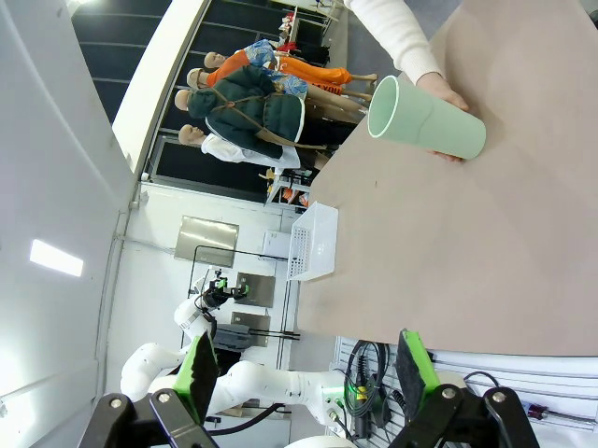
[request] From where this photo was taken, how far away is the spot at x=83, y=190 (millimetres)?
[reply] Roughly 2608 millimetres.
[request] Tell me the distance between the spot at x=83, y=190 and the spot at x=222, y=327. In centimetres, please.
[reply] Roughly 220.2 centimetres.
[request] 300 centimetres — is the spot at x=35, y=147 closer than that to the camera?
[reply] Yes.
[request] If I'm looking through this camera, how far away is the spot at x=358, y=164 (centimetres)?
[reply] Roughly 90.6 centimetres.
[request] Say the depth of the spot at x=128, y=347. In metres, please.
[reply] Roughly 3.641 metres.
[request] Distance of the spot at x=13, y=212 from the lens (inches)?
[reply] Roughly 62.3 inches.
